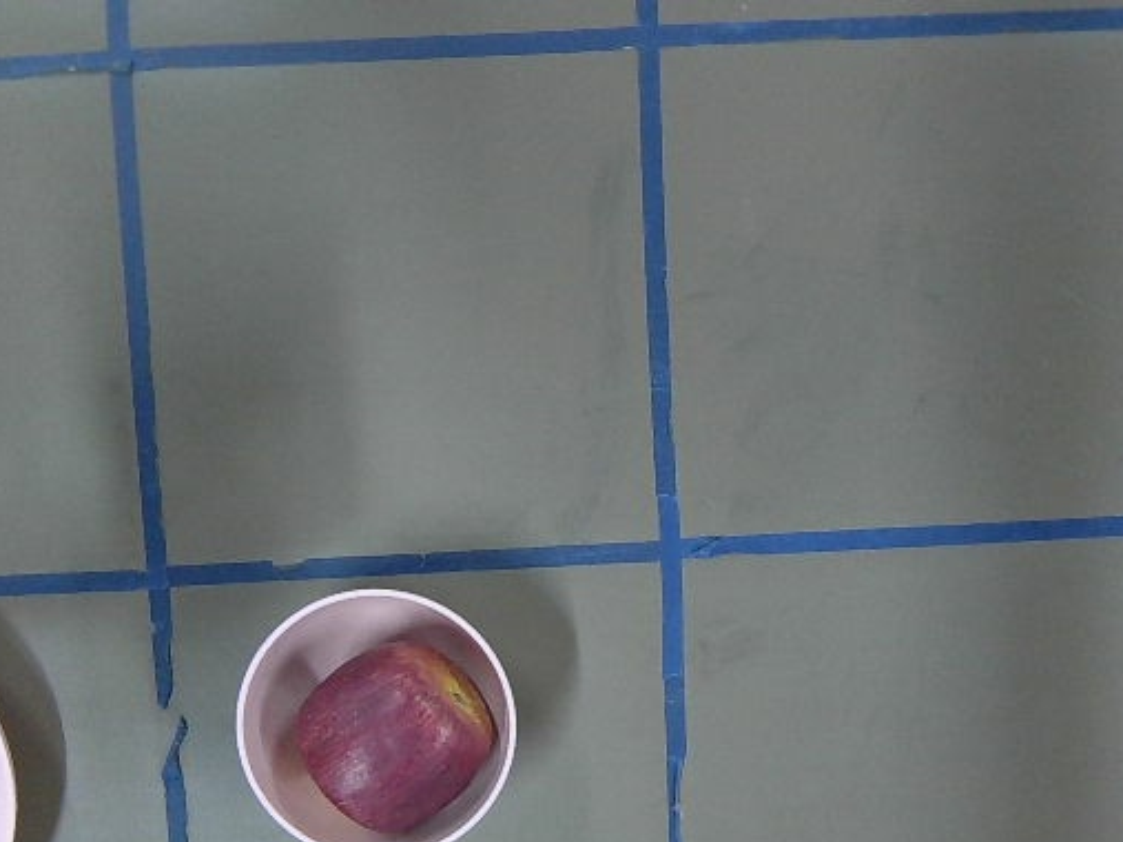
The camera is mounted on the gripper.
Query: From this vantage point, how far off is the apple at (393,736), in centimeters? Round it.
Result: 45 centimeters
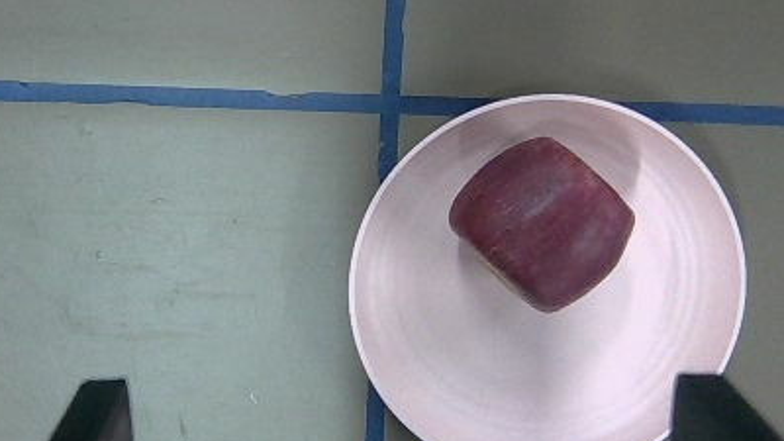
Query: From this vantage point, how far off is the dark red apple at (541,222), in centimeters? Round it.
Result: 41 centimeters
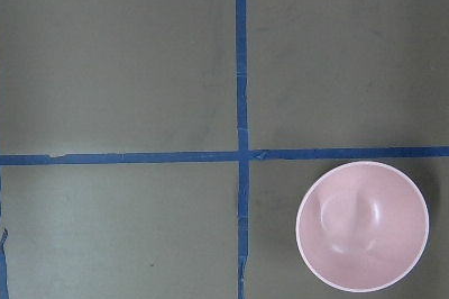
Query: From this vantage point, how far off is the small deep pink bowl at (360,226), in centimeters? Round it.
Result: 52 centimeters
